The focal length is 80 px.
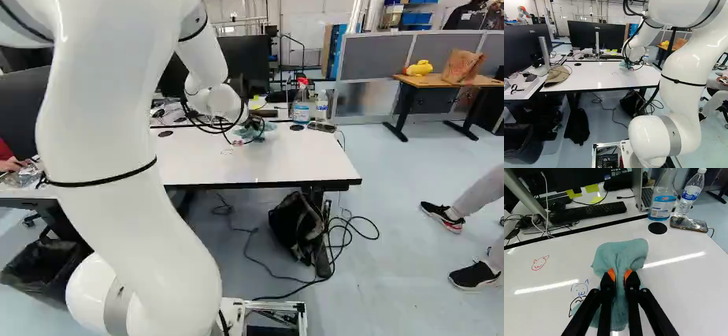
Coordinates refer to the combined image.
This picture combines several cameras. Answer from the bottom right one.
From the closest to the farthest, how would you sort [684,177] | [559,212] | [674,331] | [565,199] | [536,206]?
1. [674,331]
2. [536,206]
3. [559,212]
4. [565,199]
5. [684,177]

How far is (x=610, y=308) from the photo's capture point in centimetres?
10.0

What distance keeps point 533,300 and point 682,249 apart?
0.583 meters

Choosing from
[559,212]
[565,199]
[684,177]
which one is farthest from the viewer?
[684,177]

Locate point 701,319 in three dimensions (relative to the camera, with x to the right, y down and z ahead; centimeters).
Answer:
(22.2, 17.5, 21.5)

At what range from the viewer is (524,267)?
35.5cm

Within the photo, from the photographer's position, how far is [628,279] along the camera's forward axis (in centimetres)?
13.6

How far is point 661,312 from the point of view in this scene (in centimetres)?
9.3

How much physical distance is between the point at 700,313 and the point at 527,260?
26.62 inches

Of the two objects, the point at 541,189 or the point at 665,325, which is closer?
the point at 665,325

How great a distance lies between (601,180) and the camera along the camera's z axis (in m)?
0.436

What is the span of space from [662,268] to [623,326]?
23.6 centimetres

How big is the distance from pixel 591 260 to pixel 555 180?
42.3 cm

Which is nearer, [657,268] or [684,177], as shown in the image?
[657,268]

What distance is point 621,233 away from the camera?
42.0cm

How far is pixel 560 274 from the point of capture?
0.323 m

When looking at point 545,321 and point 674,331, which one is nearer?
point 674,331

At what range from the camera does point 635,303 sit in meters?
0.104

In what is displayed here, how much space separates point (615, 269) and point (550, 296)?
29.0cm

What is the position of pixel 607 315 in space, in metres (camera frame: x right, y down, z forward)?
(-0.013, 0.067, 0.092)

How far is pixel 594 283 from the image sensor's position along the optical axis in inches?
11.50

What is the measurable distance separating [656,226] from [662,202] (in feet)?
0.340

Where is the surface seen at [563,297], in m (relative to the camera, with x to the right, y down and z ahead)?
(-0.186, 0.143, 0.275)
